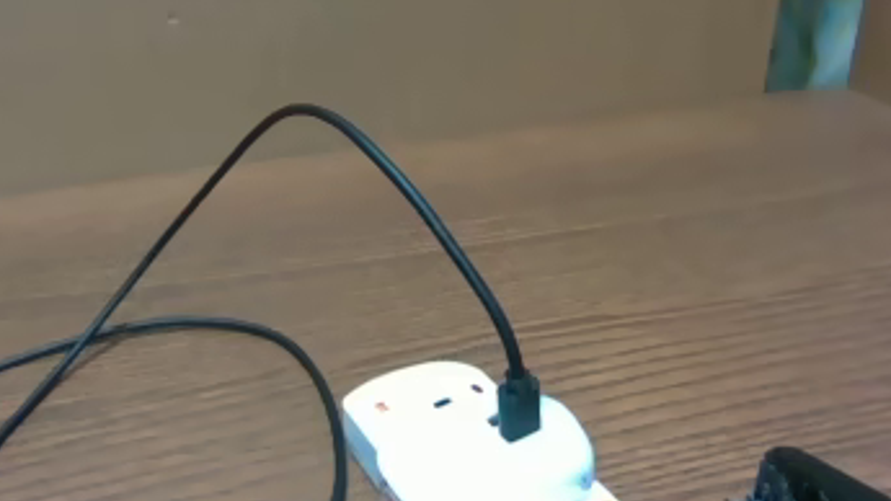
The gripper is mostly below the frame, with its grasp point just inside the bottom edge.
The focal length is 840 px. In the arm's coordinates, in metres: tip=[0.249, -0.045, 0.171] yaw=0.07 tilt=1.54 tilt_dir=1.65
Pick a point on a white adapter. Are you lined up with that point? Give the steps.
White adapter: at (476, 491)
Spot straight below the gripper: below the image
Gap right in the image ≈ 0.032 m
Gap up in the image ≈ 0.123 m
Image right, in the arm's axes = (cos(yaw), sin(yaw)) = (cos(0.07), sin(0.07)) = (0.998, 0.070)
Image up, in the arm's axes = (-sin(yaw), cos(yaw)) = (-0.070, 0.998)
Move = gap right * image right + gap up * image up = 0.032 * (0.998, 0.070) + 0.123 * (-0.070, 0.998) = (0.023, 0.125) m
Goal = tip + move = (0.249, -0.045) + (0.023, 0.125) = (0.272, 0.080) m
Length of the move = sqrt(0.023^2 + 0.125^2) = 0.127 m
Lined up (within 0.02 m)? 0.127 >= 0.02, so no
